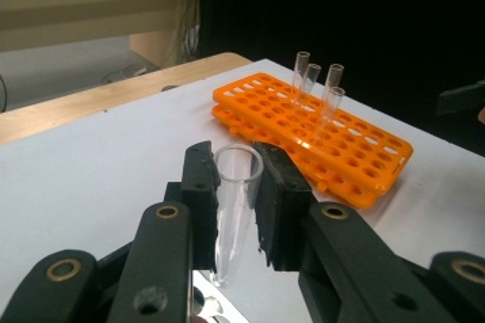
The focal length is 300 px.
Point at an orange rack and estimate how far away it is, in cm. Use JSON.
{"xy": [347, 155], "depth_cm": 33.2}
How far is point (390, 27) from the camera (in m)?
0.959
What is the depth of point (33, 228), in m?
0.269
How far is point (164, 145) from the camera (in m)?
0.382
